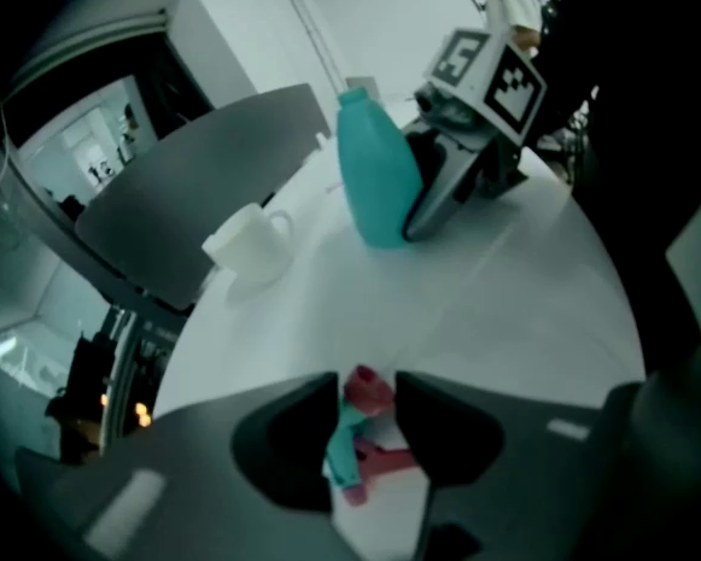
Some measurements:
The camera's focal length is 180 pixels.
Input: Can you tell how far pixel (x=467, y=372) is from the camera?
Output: 10.0 centimetres
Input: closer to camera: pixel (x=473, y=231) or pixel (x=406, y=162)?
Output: Pixel (x=406, y=162)
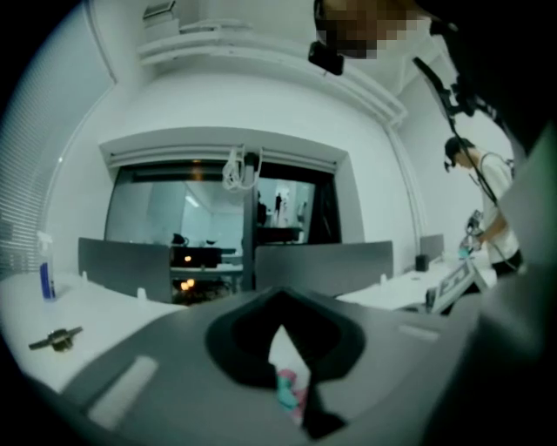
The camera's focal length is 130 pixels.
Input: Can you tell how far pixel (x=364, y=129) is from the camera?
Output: 118.5 centimetres
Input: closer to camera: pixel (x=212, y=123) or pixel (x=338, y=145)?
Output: Pixel (x=212, y=123)
